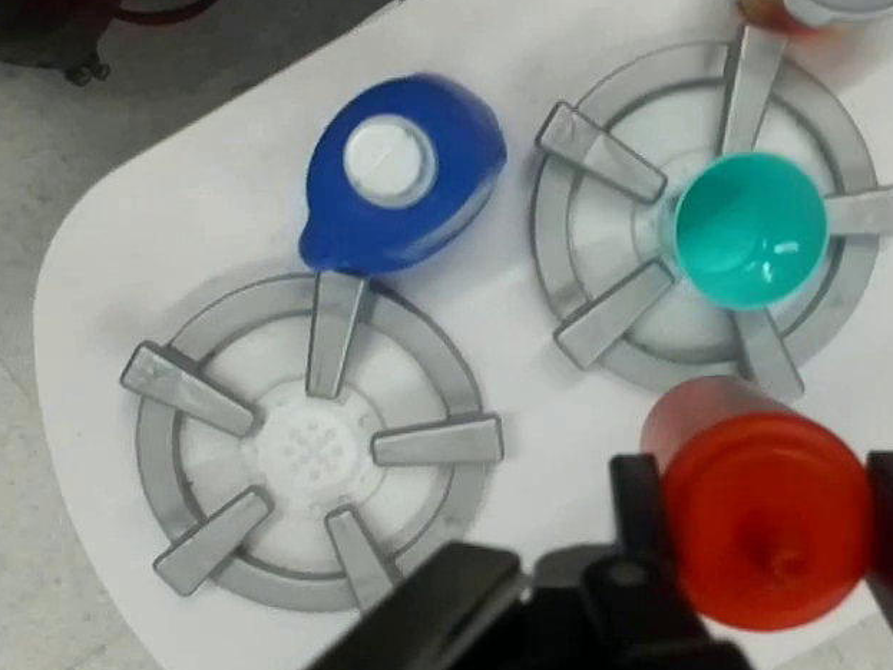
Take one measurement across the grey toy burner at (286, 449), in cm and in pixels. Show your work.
True span ≈ 13.4 cm
Opposite edges: (141, 476), (488, 413)
Span in pixels = √((488 − 141)² + (476 − 413)²) = 353 px
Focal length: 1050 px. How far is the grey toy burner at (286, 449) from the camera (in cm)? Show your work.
Depth = focal length × true span / span in pixels = 1050 × 13.4 / 353 = 39.9 cm
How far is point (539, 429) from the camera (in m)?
0.41
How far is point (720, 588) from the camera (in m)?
0.17
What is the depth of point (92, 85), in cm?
79.6
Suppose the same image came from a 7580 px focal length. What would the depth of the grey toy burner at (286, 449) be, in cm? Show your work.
Depth = focal length × true span / span in pixels = 7580 × 13.4 / 353 = 287.7 cm
